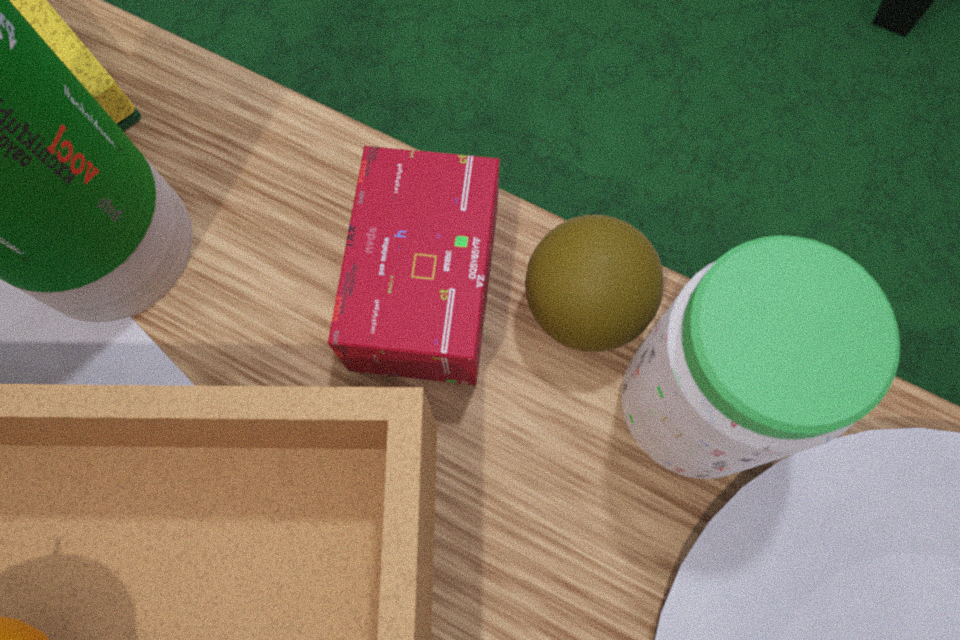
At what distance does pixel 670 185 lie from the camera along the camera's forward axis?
121.0 centimetres

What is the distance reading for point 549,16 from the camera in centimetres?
131.3

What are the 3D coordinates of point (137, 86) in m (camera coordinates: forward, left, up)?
(0.370, 0.172, 0.117)

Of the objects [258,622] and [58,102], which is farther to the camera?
[258,622]

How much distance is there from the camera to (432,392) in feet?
1.06

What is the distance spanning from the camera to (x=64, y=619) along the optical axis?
0.960ft

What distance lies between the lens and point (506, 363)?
1.068 feet

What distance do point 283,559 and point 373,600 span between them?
0.04 meters

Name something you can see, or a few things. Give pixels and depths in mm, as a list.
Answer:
- ball [594, 283]: 278 mm

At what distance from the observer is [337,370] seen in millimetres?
325

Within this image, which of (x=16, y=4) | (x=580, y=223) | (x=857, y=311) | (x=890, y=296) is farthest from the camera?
(x=890, y=296)

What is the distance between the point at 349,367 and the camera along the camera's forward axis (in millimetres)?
317

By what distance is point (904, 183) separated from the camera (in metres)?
1.21

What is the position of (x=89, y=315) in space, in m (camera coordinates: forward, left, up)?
(0.323, 0.171, 0.002)

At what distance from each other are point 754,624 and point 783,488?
0.05 meters

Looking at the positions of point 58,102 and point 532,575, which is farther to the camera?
point 532,575

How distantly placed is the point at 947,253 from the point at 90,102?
4.146 feet

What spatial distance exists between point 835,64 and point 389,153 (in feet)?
4.03
